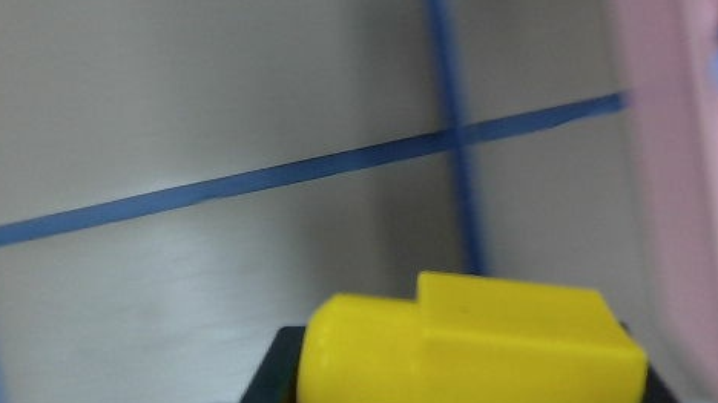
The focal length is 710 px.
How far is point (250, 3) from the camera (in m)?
0.342
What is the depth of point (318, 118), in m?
0.346
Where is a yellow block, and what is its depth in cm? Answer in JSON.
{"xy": [487, 370], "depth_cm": 11.7}
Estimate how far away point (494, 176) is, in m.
0.352
